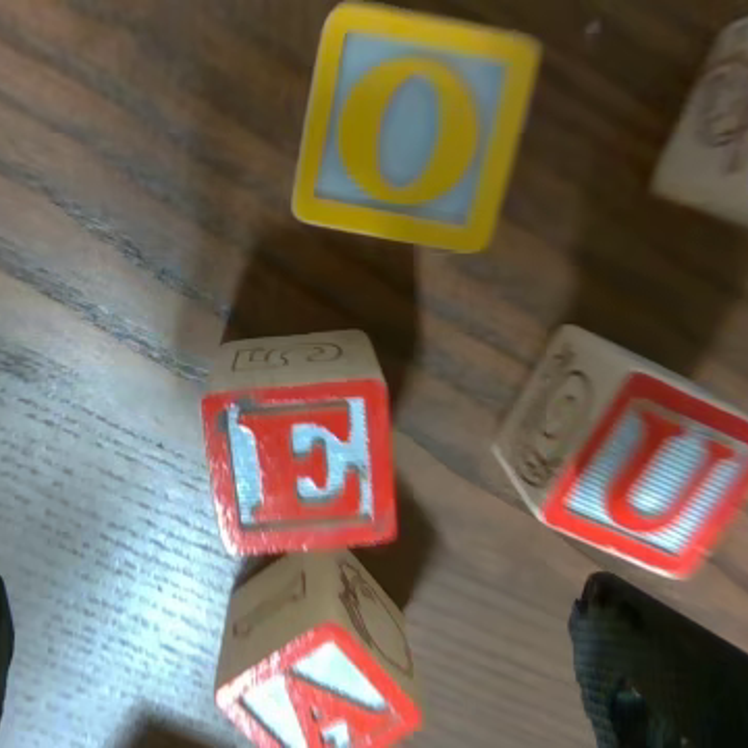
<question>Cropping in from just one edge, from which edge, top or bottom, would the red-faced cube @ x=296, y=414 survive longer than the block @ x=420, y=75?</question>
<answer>Top.</answer>
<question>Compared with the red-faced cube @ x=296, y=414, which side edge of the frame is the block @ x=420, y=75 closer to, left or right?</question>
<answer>Right.</answer>
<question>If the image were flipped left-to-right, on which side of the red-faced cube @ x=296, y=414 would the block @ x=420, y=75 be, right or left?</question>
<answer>Left.</answer>
